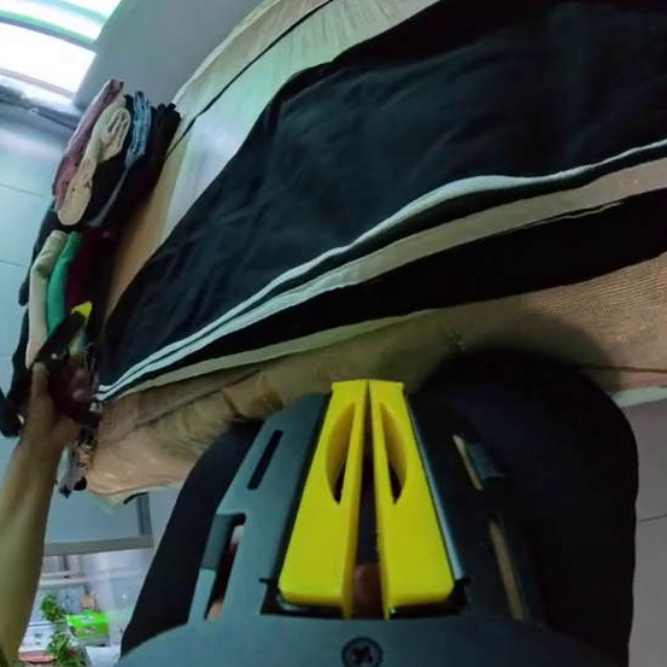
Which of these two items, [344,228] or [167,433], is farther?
[167,433]

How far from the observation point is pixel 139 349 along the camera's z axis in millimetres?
566

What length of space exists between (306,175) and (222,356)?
199mm

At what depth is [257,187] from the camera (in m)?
0.414

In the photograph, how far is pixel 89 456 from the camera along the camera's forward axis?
805 mm

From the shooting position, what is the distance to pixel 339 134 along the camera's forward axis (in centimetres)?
30.4

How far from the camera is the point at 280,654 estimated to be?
0.122 feet

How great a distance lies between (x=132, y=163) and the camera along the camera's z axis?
37.05 inches

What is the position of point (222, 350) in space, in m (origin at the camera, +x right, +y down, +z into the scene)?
(-0.110, 0.014, 0.327)

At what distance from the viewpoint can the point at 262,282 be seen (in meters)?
0.333

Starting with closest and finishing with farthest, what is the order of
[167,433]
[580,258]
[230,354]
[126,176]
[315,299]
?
[580,258]
[315,299]
[230,354]
[167,433]
[126,176]

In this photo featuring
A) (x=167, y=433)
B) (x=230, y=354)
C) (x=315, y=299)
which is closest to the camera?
(x=315, y=299)

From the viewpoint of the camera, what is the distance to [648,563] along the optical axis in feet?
1.369

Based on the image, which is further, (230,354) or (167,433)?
(167,433)

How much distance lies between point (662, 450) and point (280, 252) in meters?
0.868

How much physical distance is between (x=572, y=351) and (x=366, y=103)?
28.4cm

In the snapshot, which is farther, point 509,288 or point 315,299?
point 315,299

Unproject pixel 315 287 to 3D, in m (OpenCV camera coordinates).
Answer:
(-0.012, -0.031, 0.225)

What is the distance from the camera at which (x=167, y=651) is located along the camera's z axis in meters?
0.037

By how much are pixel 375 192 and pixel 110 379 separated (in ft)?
2.512

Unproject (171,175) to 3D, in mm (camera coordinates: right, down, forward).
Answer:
(-457, -458, 870)

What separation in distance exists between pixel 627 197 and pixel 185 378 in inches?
18.38

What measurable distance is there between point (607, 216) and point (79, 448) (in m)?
1.120
